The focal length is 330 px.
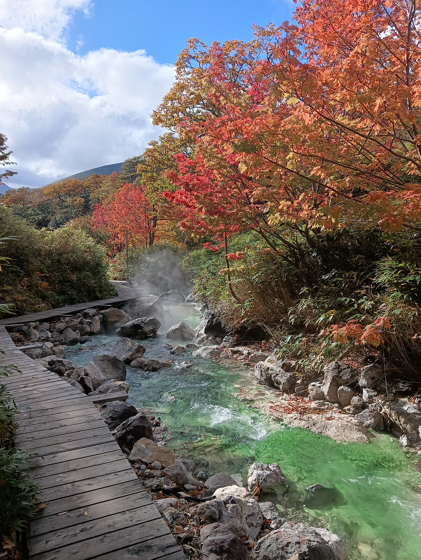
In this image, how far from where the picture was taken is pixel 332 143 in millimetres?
4586

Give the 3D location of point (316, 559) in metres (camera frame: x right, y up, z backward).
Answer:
(0.71, -1.86, -2.21)

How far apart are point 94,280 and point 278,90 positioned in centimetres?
991

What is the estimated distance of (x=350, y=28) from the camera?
4.14 meters

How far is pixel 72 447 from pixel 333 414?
3229 millimetres

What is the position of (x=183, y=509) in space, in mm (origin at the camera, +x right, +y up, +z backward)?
(-207, -1745, -2518)

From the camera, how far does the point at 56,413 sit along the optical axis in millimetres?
3436

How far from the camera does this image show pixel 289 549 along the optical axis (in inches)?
87.7

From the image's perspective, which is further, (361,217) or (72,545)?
(361,217)

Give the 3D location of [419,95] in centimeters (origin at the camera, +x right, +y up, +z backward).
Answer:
(224, 197, -354)

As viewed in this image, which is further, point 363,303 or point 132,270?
point 132,270

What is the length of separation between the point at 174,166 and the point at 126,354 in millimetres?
11404

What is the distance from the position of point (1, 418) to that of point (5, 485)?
0.62 metres

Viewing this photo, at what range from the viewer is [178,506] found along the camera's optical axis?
255cm

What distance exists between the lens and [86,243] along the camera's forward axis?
41.1 feet

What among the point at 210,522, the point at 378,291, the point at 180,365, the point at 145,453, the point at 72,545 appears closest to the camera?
the point at 72,545

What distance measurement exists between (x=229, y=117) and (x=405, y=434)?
5831mm

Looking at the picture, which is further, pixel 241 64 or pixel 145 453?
pixel 241 64

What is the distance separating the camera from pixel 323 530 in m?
2.53

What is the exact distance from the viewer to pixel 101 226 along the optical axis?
28.0 m

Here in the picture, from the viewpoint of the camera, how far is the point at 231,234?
24.6ft

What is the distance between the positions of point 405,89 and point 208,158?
3535 millimetres

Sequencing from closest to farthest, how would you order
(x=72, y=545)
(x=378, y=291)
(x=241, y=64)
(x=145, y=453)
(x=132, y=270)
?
(x=72, y=545) → (x=145, y=453) → (x=378, y=291) → (x=241, y=64) → (x=132, y=270)
